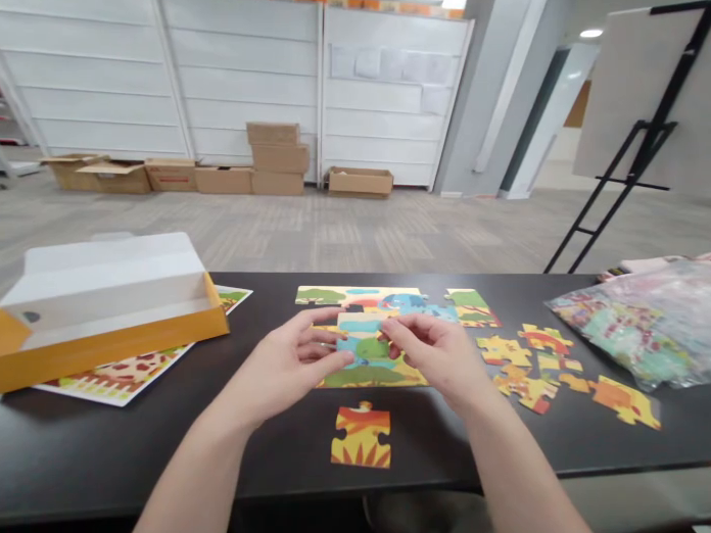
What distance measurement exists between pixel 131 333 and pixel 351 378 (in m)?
0.257

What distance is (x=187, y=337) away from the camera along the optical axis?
0.399m

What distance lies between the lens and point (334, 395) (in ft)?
1.133

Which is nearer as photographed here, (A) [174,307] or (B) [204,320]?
(B) [204,320]

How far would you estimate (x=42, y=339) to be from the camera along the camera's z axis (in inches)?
16.00

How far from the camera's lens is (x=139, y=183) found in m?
2.580

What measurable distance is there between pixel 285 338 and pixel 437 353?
136mm

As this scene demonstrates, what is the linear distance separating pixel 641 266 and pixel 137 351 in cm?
82.8

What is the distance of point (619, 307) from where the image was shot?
449 millimetres

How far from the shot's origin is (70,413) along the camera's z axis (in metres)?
0.324

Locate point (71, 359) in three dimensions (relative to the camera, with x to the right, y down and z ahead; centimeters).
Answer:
(-30.3, 13.0, 35.0)

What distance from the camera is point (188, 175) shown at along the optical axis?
264.5 centimetres

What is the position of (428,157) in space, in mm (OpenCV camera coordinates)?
(683, -1351, 2882)

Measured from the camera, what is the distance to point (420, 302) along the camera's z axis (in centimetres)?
52.1

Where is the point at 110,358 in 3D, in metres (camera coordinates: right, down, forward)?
(-0.275, 0.136, 0.368)

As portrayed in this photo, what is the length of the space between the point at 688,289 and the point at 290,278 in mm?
1446

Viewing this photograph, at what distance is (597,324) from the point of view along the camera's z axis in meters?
0.449

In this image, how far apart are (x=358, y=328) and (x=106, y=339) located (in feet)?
0.920

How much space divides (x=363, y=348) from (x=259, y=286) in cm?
137.9
